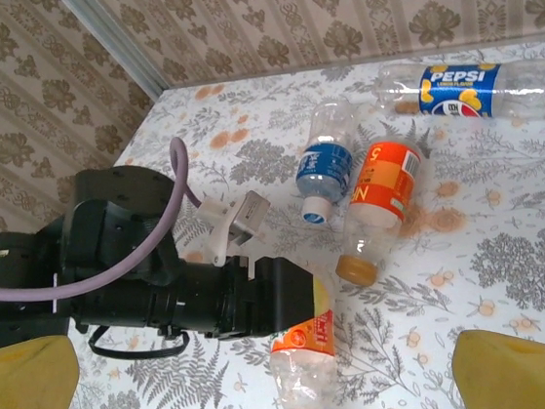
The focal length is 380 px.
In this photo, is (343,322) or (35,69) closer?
(343,322)

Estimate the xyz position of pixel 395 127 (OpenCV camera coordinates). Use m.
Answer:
(0.160, -0.101, 0.502)

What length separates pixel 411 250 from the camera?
0.40m

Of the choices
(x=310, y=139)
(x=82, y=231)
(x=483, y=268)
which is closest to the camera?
(x=82, y=231)

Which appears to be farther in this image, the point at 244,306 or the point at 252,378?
the point at 252,378

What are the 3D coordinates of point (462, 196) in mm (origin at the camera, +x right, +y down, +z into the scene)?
(201, -8, 408)

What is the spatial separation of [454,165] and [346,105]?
15.1 cm

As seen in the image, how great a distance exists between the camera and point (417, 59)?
0.56m

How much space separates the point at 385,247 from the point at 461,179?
121 millimetres

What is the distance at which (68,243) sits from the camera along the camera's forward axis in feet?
0.75

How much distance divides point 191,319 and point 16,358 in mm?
215

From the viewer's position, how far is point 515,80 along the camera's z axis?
1.301 ft

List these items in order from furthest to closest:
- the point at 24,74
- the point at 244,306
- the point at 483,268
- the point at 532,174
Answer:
the point at 24,74 → the point at 532,174 → the point at 483,268 → the point at 244,306

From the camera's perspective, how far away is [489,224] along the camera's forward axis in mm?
380

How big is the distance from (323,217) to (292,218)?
70 millimetres

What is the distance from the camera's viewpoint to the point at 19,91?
70.0cm

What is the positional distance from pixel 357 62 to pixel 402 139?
21.9 centimetres

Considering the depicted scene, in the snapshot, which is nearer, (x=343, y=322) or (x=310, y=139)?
(x=343, y=322)

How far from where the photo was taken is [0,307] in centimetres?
22.0

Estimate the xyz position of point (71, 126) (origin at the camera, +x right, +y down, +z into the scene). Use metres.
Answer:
(-0.425, -0.165, 0.788)

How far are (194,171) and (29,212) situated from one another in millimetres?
364

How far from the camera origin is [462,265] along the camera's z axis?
37.0 cm

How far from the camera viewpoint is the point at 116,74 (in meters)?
0.86
